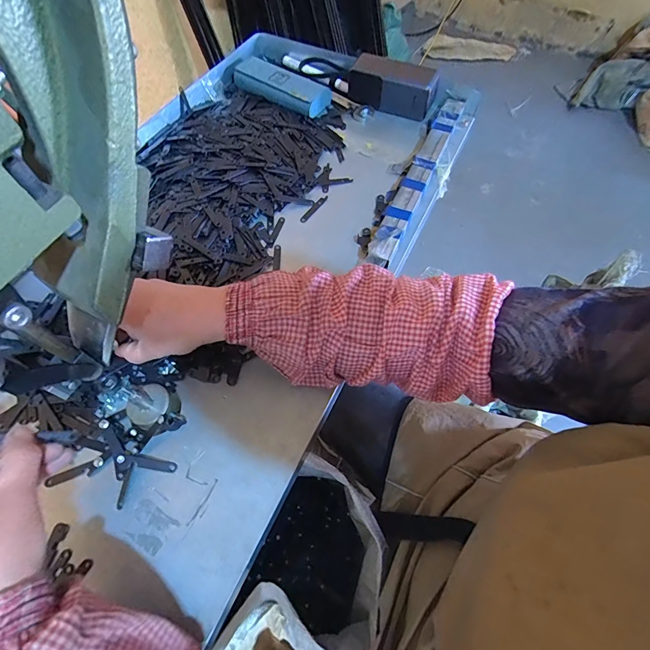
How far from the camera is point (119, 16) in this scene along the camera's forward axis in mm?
147

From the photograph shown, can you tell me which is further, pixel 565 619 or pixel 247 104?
pixel 247 104

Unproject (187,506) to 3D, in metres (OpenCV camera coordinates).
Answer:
(-0.120, 0.159, 0.320)

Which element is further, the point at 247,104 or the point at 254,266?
the point at 247,104

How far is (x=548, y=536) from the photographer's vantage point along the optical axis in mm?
226

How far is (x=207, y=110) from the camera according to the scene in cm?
55.9

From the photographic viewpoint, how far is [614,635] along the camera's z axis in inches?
6.91

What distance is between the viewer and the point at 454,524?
41.2 centimetres

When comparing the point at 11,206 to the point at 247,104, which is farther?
the point at 247,104

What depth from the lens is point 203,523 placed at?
0.313 meters

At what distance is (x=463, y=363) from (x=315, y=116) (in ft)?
1.480

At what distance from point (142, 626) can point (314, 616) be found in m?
0.451

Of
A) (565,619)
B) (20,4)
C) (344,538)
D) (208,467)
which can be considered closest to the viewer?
(20,4)

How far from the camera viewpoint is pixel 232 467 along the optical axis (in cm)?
33.4

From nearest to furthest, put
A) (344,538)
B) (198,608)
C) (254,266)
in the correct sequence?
1. (198,608)
2. (254,266)
3. (344,538)

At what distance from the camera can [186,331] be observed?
0.315m

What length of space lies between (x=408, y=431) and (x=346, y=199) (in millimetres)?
342

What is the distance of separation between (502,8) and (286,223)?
7.978 feet

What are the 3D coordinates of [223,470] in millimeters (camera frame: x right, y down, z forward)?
(-93, 133, 333)

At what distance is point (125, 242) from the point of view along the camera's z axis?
195 millimetres

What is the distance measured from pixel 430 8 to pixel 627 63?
1.109m

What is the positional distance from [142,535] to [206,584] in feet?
0.224

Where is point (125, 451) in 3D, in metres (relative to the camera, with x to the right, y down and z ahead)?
(-0.182, 0.115, 0.333)
